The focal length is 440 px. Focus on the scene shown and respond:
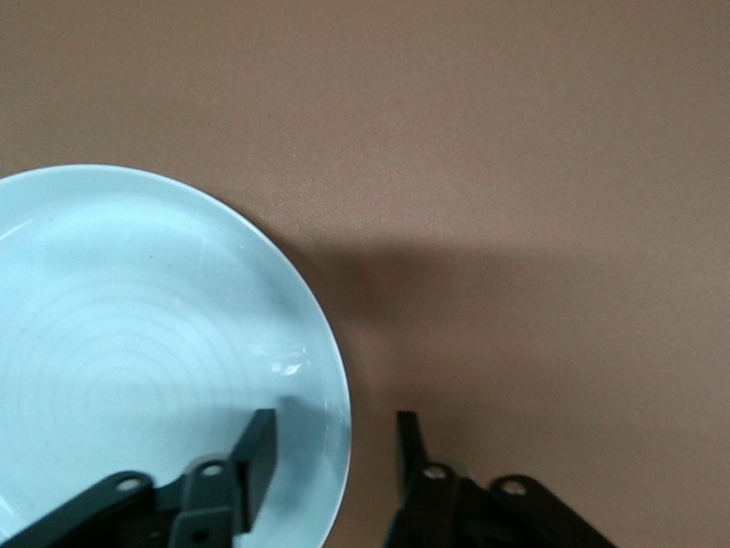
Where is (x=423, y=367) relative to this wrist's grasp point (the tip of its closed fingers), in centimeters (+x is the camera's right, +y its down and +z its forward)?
(3.2, -2.4, 0.8)

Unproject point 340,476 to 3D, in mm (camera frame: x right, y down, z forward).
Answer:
(-10, 76, 166)

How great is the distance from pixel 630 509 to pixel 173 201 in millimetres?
214

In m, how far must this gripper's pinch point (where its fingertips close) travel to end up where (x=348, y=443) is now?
0.005

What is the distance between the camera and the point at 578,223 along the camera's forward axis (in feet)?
0.544

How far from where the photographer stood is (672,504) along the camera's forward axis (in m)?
0.172

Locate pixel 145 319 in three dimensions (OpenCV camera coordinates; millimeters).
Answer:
(-87, 17, 172)

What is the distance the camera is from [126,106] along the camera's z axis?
0.552 feet

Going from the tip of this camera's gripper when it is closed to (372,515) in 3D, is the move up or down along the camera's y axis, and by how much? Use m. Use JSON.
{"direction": "down", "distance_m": 0.037}

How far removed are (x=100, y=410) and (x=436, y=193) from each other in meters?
0.158

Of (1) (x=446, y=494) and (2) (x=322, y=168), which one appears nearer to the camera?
(1) (x=446, y=494)

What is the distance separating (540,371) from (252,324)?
0.369 ft

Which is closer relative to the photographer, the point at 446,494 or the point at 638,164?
the point at 446,494

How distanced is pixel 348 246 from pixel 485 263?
5.2 cm

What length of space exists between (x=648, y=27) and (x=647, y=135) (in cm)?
3.9

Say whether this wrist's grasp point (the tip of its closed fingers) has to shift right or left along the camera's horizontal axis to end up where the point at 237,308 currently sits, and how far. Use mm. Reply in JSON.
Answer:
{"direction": "left", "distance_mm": 39}

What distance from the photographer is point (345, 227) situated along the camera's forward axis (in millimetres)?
169

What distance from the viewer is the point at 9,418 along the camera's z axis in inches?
6.94

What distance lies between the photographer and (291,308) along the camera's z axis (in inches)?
6.56

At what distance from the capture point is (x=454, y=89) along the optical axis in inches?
6.45

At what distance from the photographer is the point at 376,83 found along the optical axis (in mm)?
165

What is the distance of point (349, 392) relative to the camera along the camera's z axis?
0.569 ft

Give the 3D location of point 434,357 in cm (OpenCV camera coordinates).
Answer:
(2.6, 3.2, 17.1)

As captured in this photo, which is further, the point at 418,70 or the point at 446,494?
the point at 418,70

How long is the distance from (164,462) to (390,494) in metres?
0.092
